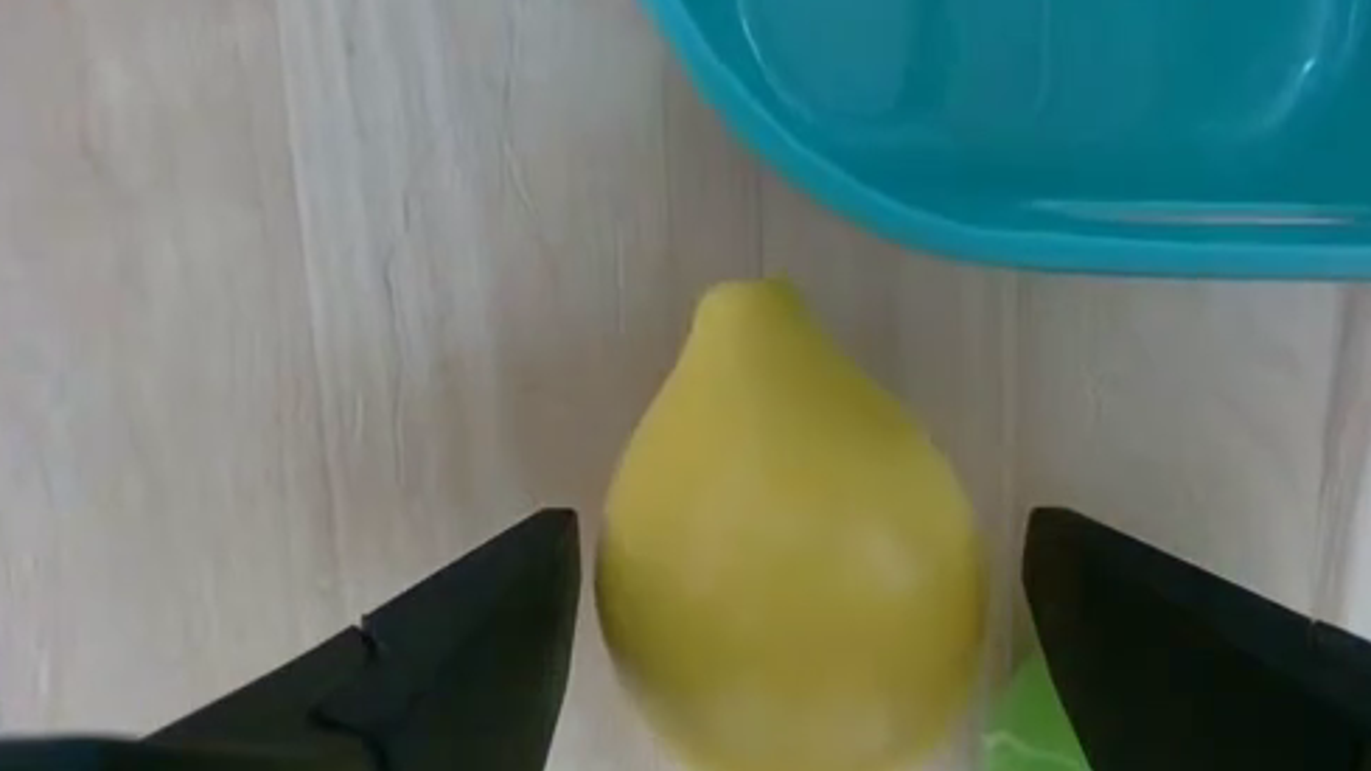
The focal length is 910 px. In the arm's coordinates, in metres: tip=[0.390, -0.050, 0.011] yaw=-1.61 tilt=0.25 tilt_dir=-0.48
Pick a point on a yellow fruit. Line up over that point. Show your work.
Yellow fruit: at (789, 573)
Going straight down, the gripper lands at: (811, 556)
Error right in the picture ≈ -0.005 m
Error up in the picture ≈ 0.002 m
Picture right, in the arm's axes = (cos(yaw), sin(yaw)) = (cos(-1.61), sin(-1.61)) = (-0.039, -0.999)
Picture up, in the arm's axes = (-sin(yaw), cos(yaw)) = (0.999, -0.039)
Move = error right × picture right + error up × picture up = -0.005 × (-0.039, -0.999) + 0.002 × (0.999, -0.039) = (0.002, 0.005) m
Target = tip + move = (0.390, -0.050) + (0.002, 0.005) = (0.392, -0.045) m
Distance to move = √(0.002² + 0.005²) = 0.005 m
Already lined up (within 0.02 m)? 0.005 < 0.02, so yes
